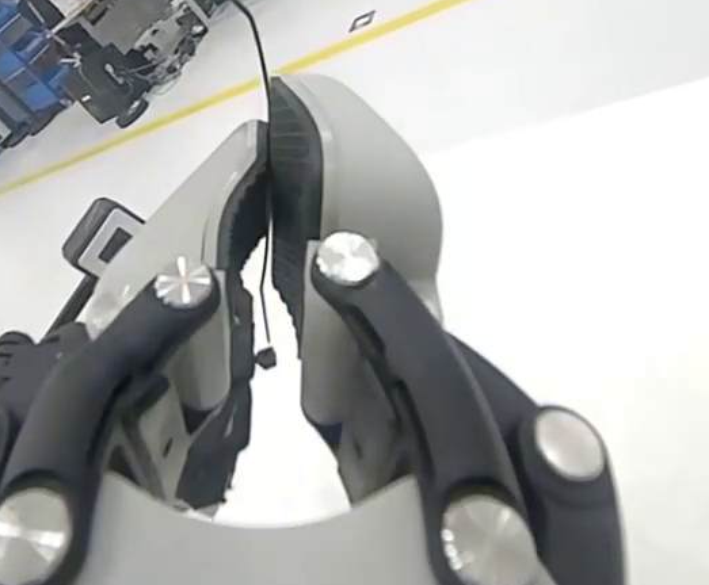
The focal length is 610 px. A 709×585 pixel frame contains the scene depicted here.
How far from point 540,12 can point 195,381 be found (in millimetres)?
2087

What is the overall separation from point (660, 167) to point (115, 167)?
3010mm

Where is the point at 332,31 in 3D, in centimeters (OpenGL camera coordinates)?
(-9.4, 120.4, -262.4)

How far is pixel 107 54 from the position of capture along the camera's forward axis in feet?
11.094

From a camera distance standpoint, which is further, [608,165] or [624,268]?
[608,165]

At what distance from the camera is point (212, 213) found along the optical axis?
0.320ft

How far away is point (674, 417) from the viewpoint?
0.388 metres

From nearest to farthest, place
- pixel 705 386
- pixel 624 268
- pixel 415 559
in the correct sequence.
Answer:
1. pixel 415 559
2. pixel 705 386
3. pixel 624 268

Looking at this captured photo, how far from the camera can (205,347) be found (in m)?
0.087

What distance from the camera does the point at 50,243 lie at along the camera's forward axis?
9.373 ft

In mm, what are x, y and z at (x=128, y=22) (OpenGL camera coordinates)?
(-1482, 1745, -3508)

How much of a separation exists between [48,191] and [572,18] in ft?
9.892

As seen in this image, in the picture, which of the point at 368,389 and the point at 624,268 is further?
the point at 624,268

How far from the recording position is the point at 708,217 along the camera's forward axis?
0.437m

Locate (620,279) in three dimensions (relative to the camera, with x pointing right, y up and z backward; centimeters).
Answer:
(17.3, 1.6, -44.7)

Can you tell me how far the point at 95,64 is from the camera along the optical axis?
11.071ft

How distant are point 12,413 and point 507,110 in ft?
5.748

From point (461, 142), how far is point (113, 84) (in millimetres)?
2604

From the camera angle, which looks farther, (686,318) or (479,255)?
(479,255)

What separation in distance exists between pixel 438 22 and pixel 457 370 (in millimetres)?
2345

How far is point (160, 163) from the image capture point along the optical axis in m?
2.751

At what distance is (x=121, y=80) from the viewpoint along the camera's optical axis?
3.420 meters

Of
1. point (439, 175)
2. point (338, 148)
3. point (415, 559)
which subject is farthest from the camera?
point (439, 175)
